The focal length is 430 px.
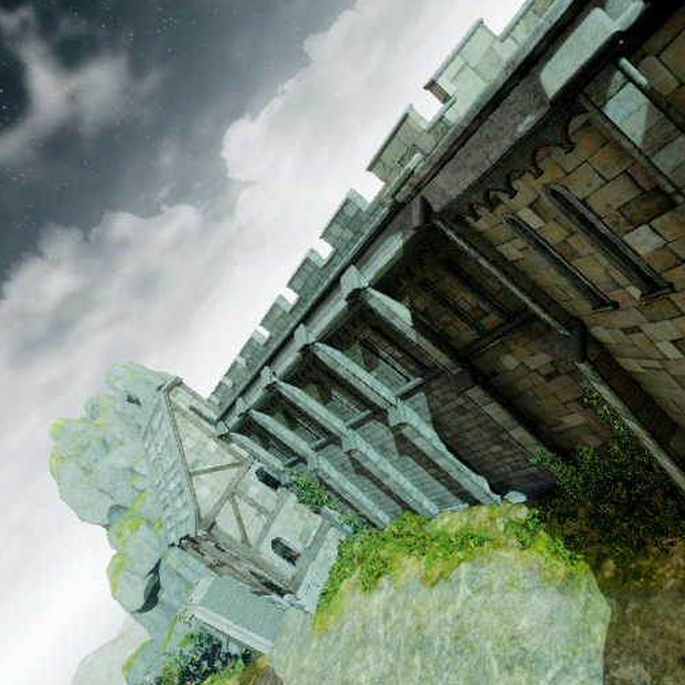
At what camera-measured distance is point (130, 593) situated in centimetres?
3273

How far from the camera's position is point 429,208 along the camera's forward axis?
857 centimetres

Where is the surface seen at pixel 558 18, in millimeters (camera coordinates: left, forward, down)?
(-2451, 4876, -3679)

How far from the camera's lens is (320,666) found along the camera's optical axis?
19.0 m

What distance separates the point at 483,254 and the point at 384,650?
15.2 metres

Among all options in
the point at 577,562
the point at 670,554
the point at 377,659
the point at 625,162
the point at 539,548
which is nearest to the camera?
the point at 625,162

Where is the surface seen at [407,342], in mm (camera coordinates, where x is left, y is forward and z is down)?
(-2117, 13995, -2)

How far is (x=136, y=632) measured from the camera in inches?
2868

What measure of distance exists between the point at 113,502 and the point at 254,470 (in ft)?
62.1

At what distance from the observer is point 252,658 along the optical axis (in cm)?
2495

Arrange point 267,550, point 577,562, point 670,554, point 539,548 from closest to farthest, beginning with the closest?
point 670,554 < point 577,562 < point 539,548 < point 267,550

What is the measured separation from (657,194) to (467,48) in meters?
9.24

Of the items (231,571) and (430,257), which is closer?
(430,257)

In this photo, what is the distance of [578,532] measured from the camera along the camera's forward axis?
41.3 ft

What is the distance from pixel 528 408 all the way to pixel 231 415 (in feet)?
50.3

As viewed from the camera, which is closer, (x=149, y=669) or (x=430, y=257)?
(x=430, y=257)

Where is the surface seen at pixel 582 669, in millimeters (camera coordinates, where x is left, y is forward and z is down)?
(-5635, 10084, 7660)

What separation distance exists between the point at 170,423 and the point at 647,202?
22.6 metres

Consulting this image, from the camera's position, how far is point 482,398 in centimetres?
1322

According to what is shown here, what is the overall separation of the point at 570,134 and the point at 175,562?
36.9m

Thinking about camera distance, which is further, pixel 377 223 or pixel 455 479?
pixel 455 479

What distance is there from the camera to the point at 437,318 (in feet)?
42.2

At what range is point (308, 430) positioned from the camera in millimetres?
20915
